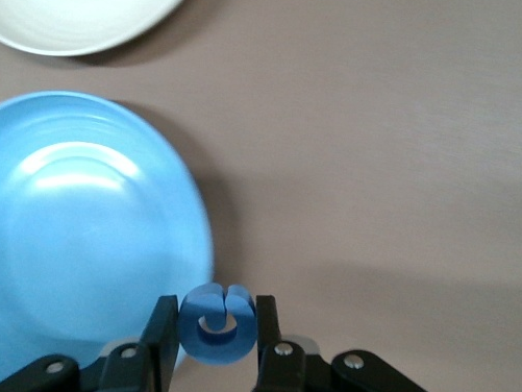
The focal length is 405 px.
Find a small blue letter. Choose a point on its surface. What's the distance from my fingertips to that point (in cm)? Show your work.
Where the fingertips would meet: at (216, 316), depth ≈ 16.4 cm
Small blue letter: at (218, 323), depth ≈ 14.5 cm
Ahead = object depth - fingertip depth = 14.5 - 16.4 = -1.9 cm
Right of the fingertips ≈ 0.2 cm
Down from the fingertips ≈ -0.4 cm
Total distance = sqrt(ahead^2 + right^2 + down^2) = sqrt((-1.9)^2 + 0.2^2 + (-0.4)^2) = 2.0 cm
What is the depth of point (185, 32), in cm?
26.2
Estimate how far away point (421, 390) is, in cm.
9.7
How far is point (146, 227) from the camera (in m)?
0.263
